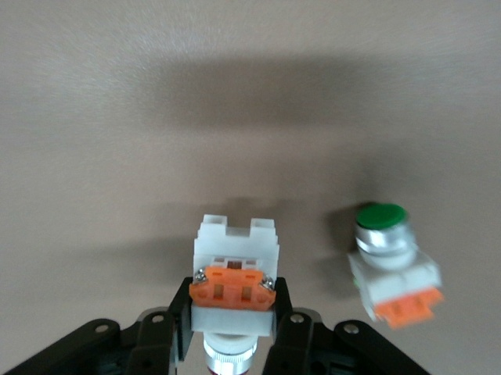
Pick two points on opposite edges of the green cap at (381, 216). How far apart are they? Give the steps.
Actual span ≈ 2.4 cm
Endpoints: (357, 216), (405, 216)
Span in pixels = 405 - 357 = 48 px
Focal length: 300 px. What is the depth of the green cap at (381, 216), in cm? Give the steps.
Depth = focal length · actual span / span in pixels = 300 · 2.4 / 48 = 15.0 cm
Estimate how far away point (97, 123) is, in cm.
14.9
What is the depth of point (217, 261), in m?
0.137
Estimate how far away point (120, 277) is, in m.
0.179
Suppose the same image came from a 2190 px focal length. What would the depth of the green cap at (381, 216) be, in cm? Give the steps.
Depth = focal length · actual span / span in pixels = 2190 · 2.4 / 48 = 109.5 cm
